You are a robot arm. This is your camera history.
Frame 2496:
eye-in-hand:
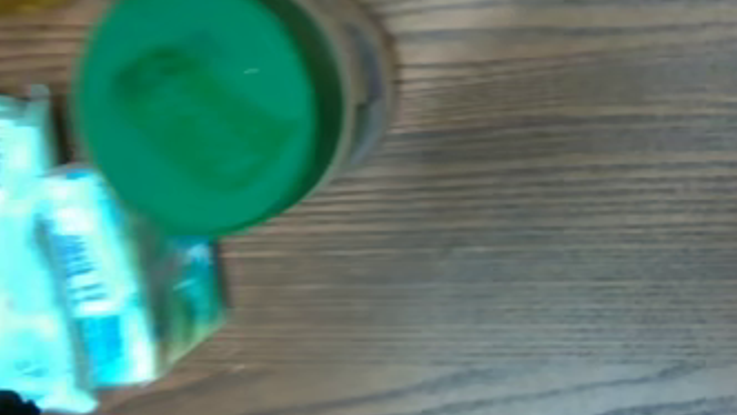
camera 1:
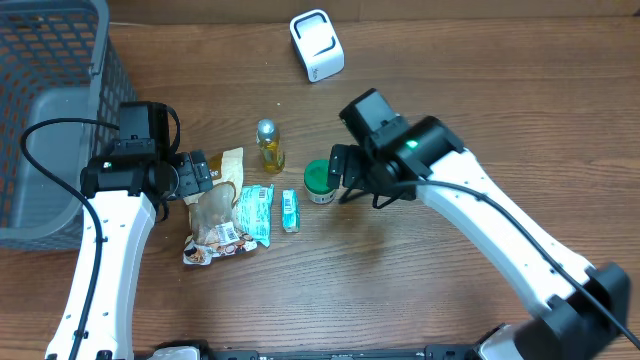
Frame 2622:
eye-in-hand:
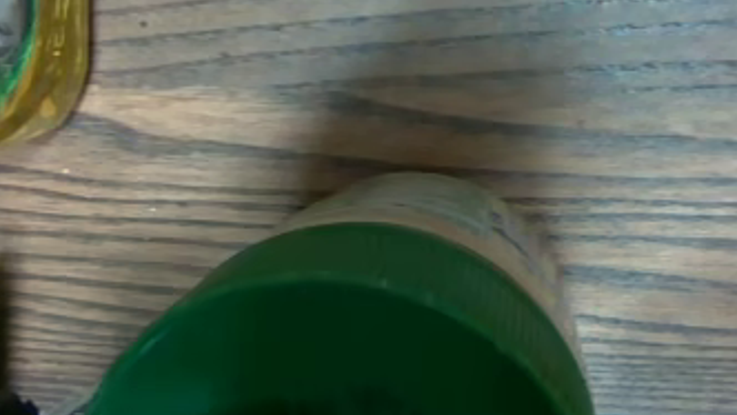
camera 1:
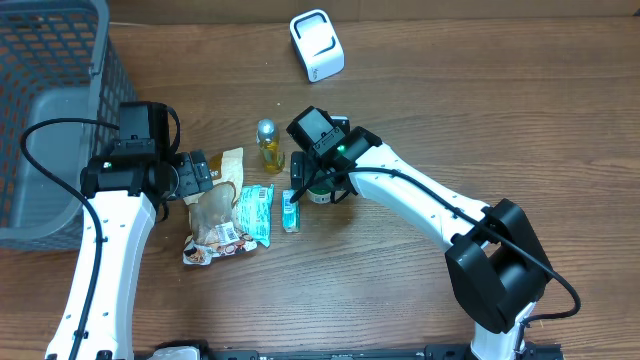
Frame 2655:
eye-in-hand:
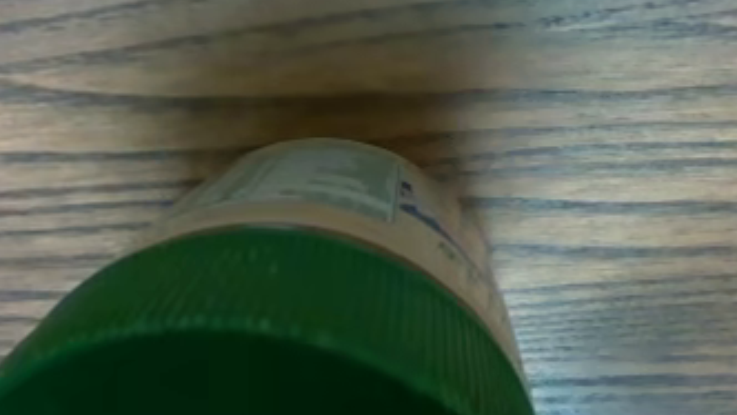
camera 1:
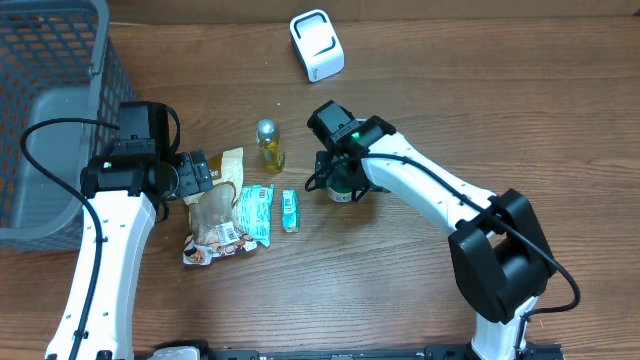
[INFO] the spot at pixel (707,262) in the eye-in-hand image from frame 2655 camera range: 144 millimeters
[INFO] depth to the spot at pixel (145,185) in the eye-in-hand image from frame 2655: 148 millimeters
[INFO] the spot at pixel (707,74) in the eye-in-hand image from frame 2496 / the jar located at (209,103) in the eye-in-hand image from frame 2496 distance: 154 millimeters
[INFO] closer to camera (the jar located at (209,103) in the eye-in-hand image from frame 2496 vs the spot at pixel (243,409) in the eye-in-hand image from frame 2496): the jar located at (209,103) in the eye-in-hand image from frame 2496
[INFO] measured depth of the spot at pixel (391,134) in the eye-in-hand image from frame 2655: 142 millimeters
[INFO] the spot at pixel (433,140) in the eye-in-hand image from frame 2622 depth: 160 millimeters
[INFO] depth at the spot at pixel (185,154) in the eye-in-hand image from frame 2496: 185 millimeters
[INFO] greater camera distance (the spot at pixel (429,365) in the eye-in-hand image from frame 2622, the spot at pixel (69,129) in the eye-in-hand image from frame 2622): the spot at pixel (69,129) in the eye-in-hand image from frame 2622
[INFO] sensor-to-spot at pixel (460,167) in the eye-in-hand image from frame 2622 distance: 159 millimeters
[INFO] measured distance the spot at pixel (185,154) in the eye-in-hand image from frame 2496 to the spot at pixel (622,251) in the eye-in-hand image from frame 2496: 148 millimeters
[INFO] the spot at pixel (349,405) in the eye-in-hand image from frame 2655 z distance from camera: 64 millimeters
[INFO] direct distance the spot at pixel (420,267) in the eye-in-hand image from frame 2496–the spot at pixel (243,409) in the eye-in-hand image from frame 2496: 99 millimeters
